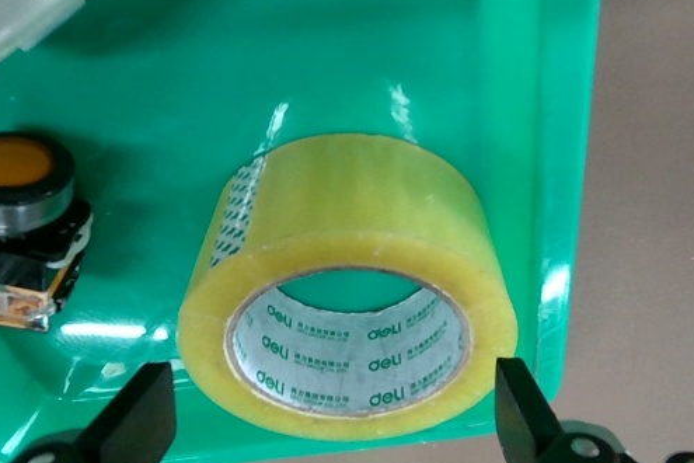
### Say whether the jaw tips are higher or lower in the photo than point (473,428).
Higher.

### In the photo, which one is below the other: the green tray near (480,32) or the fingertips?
The fingertips.

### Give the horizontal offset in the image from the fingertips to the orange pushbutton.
9.6 cm to the left.

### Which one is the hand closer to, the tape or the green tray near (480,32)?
The tape.

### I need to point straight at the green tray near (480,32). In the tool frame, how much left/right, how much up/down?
4.3 cm to the right, 10.1 cm up.

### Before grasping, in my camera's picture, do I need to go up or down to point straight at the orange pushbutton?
Up.

